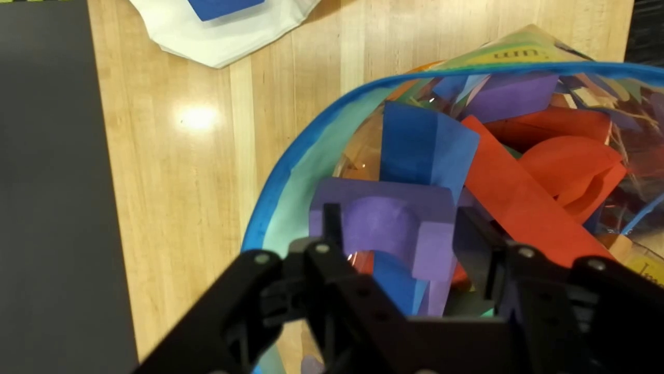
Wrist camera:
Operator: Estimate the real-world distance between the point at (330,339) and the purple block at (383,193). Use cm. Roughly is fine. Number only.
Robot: 12
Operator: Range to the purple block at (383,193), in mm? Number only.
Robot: 211
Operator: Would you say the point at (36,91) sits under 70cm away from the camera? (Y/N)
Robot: N
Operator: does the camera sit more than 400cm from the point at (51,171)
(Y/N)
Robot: N
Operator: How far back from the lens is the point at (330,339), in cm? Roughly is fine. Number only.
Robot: 10
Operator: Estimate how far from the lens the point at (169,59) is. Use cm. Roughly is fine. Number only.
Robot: 46
